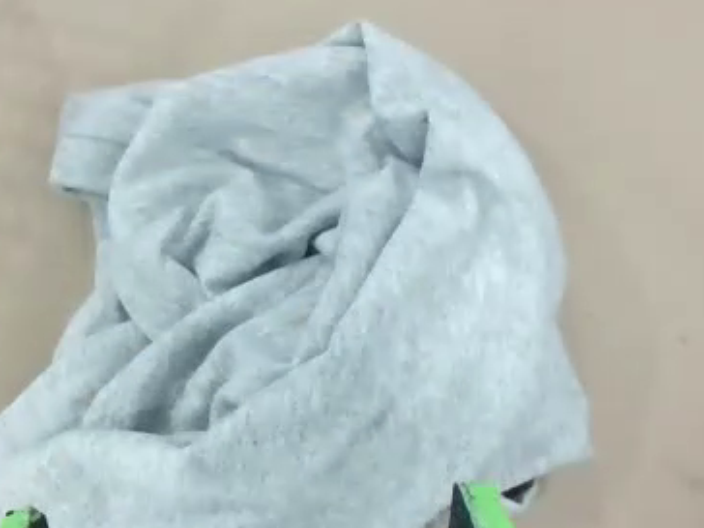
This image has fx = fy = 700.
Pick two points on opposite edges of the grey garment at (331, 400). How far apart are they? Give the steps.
True span: about 18.3 cm
Opposite edges: (65, 333), (575, 462)
Apparent span = sqrt((575 - 65)^2 + (462 - 333)^2) = 526 px
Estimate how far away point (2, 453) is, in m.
0.24
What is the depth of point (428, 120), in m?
0.20
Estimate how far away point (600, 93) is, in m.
0.25
